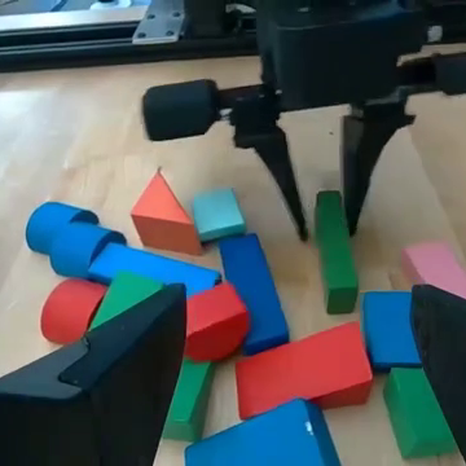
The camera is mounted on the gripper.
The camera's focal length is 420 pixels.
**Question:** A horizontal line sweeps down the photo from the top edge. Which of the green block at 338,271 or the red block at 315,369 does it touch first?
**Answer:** The green block.

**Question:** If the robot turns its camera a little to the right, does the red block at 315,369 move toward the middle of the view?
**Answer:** Yes.

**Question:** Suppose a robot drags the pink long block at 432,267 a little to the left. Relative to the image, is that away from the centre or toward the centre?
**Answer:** Toward the centre.

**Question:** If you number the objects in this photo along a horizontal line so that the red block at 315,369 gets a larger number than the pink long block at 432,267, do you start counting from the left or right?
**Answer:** Right.

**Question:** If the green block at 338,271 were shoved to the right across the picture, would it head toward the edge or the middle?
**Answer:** The edge.

